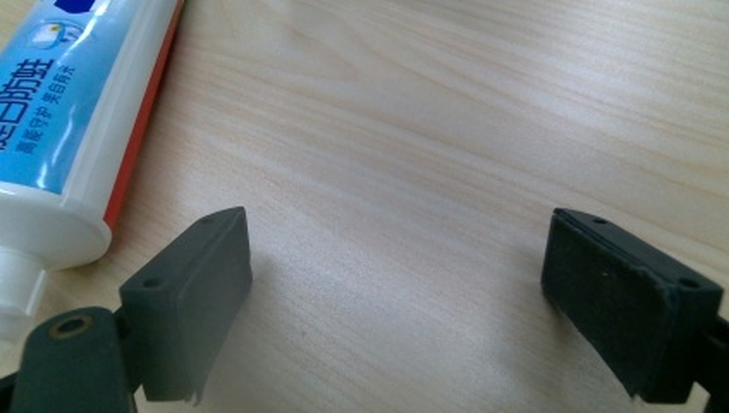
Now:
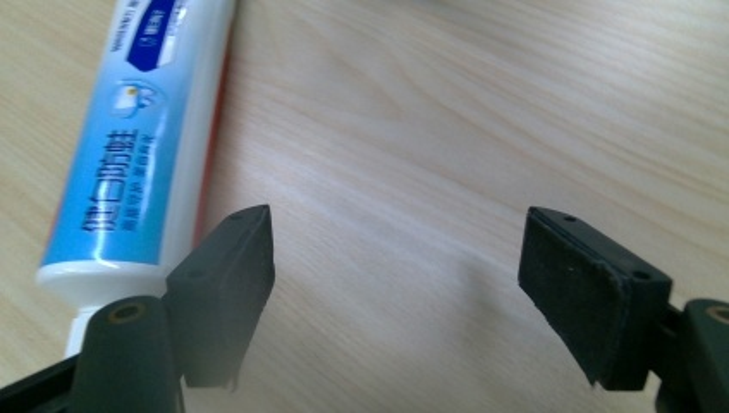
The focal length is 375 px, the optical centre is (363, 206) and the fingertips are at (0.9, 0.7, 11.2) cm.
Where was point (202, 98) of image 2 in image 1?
[139, 49]
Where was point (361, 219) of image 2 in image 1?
[323, 176]
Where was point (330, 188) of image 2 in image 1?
[284, 145]
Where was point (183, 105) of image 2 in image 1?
[114, 51]
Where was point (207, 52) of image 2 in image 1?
[150, 9]
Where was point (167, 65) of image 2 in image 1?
[101, 11]
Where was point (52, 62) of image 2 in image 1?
out of view
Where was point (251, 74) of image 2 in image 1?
[202, 46]
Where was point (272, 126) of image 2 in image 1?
[222, 90]
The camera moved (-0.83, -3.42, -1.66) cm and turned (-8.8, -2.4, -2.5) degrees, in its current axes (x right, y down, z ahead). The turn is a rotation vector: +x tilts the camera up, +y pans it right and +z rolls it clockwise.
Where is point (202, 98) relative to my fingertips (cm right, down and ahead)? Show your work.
Match in image 1: (139, 49)
Lens distortion: small
With the camera's turn undone = (139, 49) rotated by (8.8, 2.4, 2.5) degrees = (151, -29)
Disparity in y = -29 − 98 = -127 px
Pixels from centre = -29 − 206 = -235 px
Depth = (focal length × move down − pixels from centre × move ahead) ÷ disparity = (375 × (-3.42) − (-235) × (-1.66)) ÷ (-127) = (-1282.5 − 390.1) ÷ (-127) = -1672.6 ÷ (-127) = 13.2 cm
Right of the camera = (x − centre x) × depth ÷ focal length = (202 − 363) × 13.2 ÷ 375 = -5.7 cm
Down from the camera = (y − centre y) × depth ÷ focal length = (98 − 206) × 13.2 ÷ 375 = -3.8 cm
Offset = (right, down, depth) − fingertips = (-5.7, -3.8, 13.2) − (0.9, 0.7, 11.2) = (-6.6, -4.5, 2.0) cm
Between the fingers? no
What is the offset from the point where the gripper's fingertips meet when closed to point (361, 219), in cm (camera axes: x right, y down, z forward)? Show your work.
Match in image 1: (323, 176)
Lens distortion: small
With the camera's turn undone = (323, 176) rotated by (8.8, 2.4, 2.5) degrees = (341, 116)
Disparity in y = 116 − 219 = -103 px
Pixels from centre = 116 − 206 = -90 px
Depth = (focal length × move down − pixels from centre × move ahead) ÷ disparity = (375 × (-3.42) − (-90) × (-1.66)) ÷ (-103) = (-1282.5 − 149.4) ÷ (-103) = -1431.9 ÷ (-103) = 13.9 cm
Right of the camera = (x − centre x) × depth ÷ focal length = (361 − 363) × 13.9 ÷ 375 = -0.1 cm
Down from the camera = (y − centre y) × depth ÷ focal length = (219 − 206) × 13.9 ÷ 375 = 0.5 cm
Offset = (right, down, depth) − fingertips = (-0.1, 0.5, 13.9) − (0.9, 0.7, 11.2) = (-1.0, -0.2, 2.7) cm
Between the fingers? no
